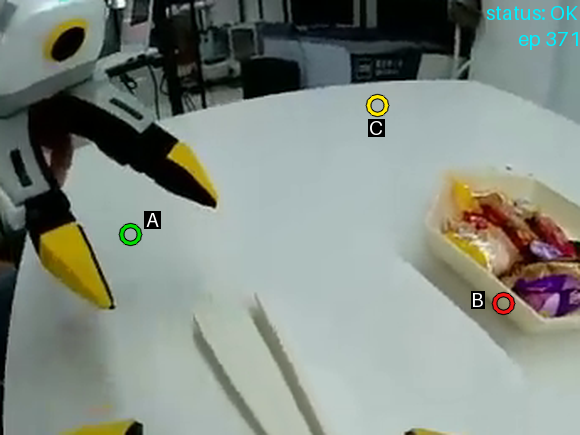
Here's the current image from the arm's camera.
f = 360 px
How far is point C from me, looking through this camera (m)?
0.649 metres or so.

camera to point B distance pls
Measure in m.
Around 0.203 metres.

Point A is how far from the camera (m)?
It's 0.321 metres away.

